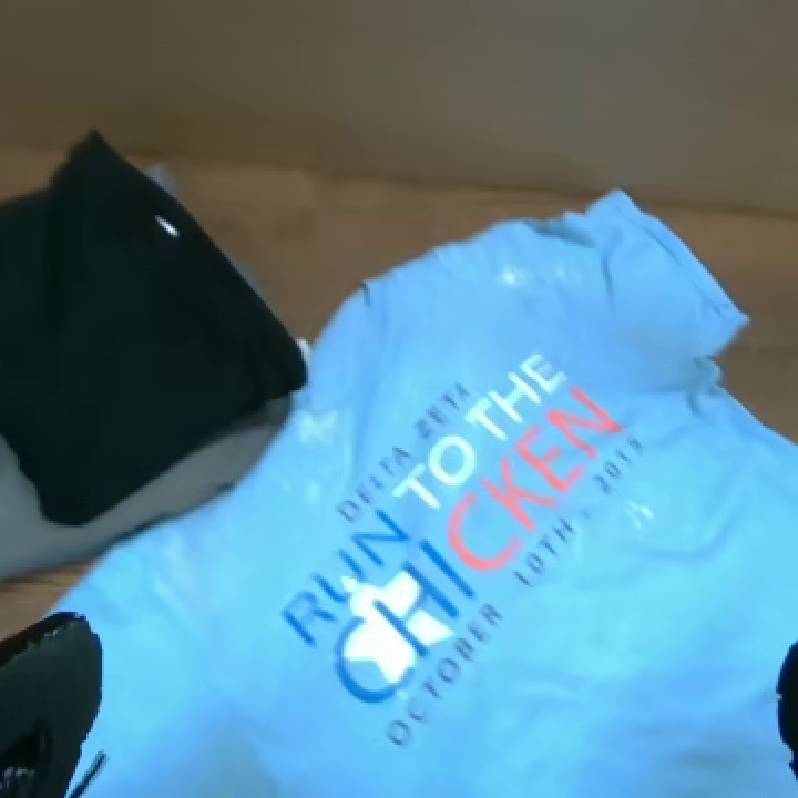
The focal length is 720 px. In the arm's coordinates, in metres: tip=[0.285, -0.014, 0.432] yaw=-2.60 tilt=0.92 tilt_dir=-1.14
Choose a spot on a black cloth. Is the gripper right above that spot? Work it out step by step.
Black cloth: pixel (80, 307)
Spot straight below the gripper: (346, 729)
Gap right in the image ≈ -0.189 m
Gap up in the image ≈ 0.239 m
Image right, in the arm's axes = (cos(yaw), sin(yaw)) = (cos(-2.60), sin(-2.60)) = (-0.857, -0.516)
Image up, in the arm's axes = (-sin(yaw), cos(yaw)) = (0.516, -0.857)
Move = gap right × image right + gap up × image up = -0.189 × (-0.857, -0.516) + 0.239 × (0.516, -0.857) = (0.285, -0.107) m
Target = tip + move = (0.285, -0.014) + (0.285, -0.107) = (0.570, -0.121) m
Distance to move = √(0.285² + (-0.107)²) = 0.304 m
Lined up (within 0.02 m)? 0.304 ≥ 0.02, so no
